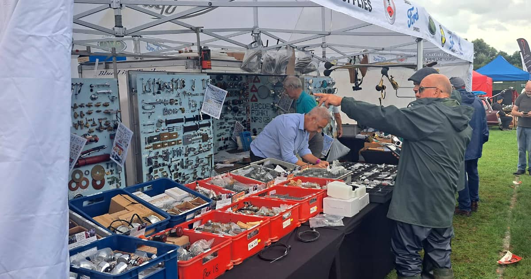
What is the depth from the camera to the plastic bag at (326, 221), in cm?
290.0
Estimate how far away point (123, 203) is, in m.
2.857
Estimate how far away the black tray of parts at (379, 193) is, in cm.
347.5
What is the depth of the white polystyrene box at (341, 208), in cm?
307.8
